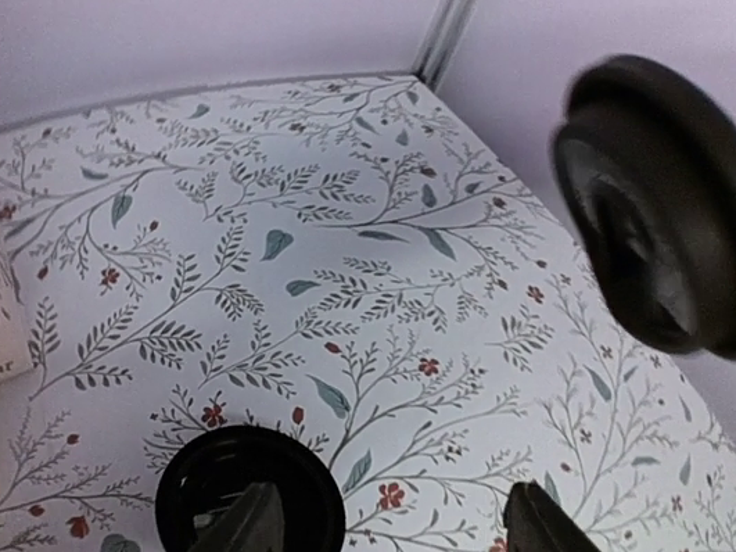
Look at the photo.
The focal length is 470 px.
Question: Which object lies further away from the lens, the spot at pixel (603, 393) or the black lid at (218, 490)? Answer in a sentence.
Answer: When the spot at pixel (603, 393) and the black lid at (218, 490) are compared by camera distance, the farther is the spot at pixel (603, 393).

